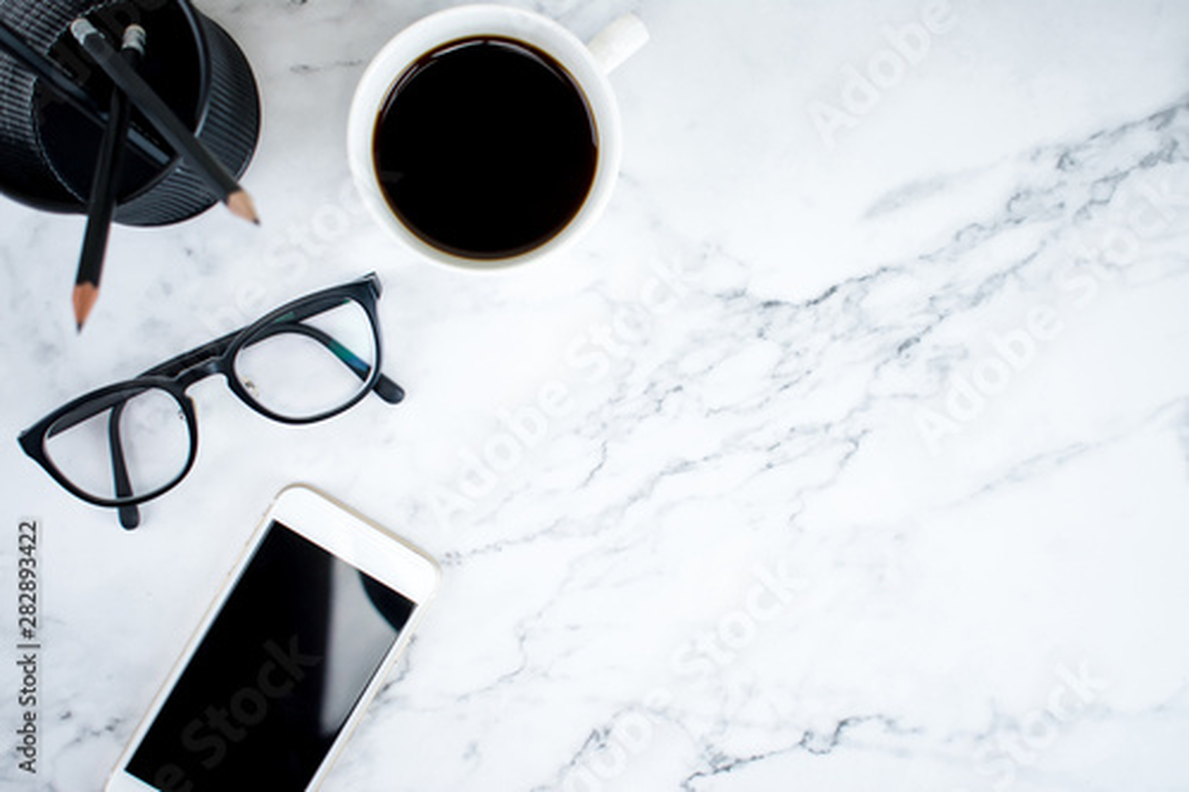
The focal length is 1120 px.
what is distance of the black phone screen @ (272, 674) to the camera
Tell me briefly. About 438 mm.
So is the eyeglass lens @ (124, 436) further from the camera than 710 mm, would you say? No
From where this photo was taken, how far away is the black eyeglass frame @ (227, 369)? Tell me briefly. About 414 mm.
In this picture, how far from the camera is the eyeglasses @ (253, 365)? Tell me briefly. Approximately 428 mm.
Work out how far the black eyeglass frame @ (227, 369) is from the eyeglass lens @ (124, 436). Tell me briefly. Approximately 56 mm.
